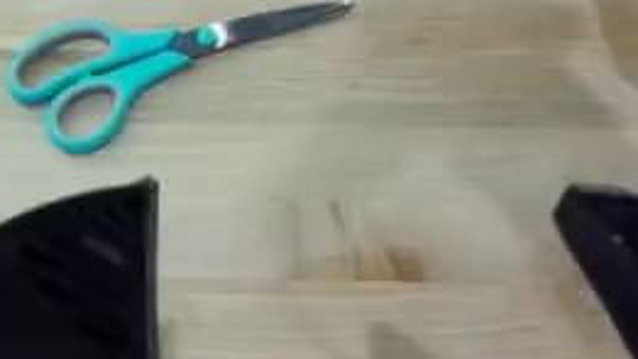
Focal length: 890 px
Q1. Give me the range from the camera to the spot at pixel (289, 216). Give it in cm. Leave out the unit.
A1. 50.4

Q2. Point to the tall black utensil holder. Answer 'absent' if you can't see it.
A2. absent

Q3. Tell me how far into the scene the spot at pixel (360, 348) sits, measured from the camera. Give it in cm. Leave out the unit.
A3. 48.6

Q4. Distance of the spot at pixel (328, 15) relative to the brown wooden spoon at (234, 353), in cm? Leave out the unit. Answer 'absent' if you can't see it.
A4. absent

